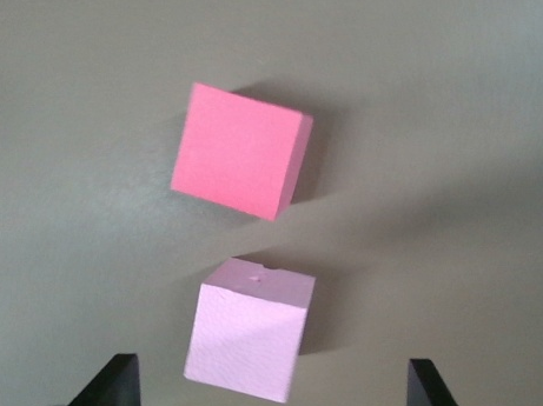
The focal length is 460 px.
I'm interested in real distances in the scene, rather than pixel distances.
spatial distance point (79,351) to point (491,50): 13.9 in
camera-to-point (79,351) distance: 13.6 in
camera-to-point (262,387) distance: 10.2 in
